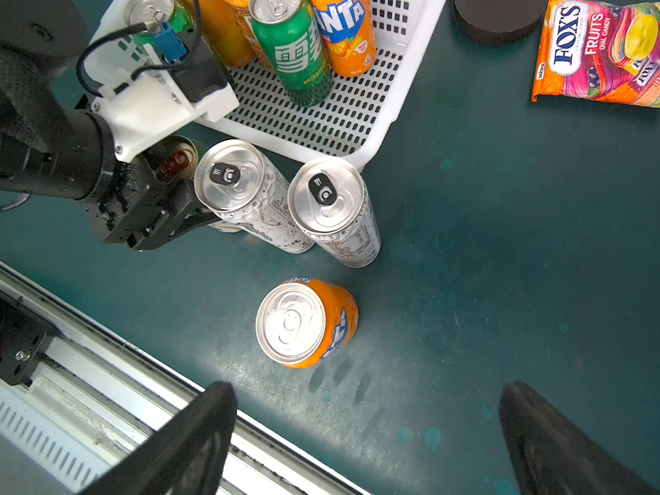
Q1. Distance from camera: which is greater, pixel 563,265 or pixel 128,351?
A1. Pixel 128,351.

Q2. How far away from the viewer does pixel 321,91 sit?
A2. 14.3 inches.

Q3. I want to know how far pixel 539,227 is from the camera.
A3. 11.5 inches.

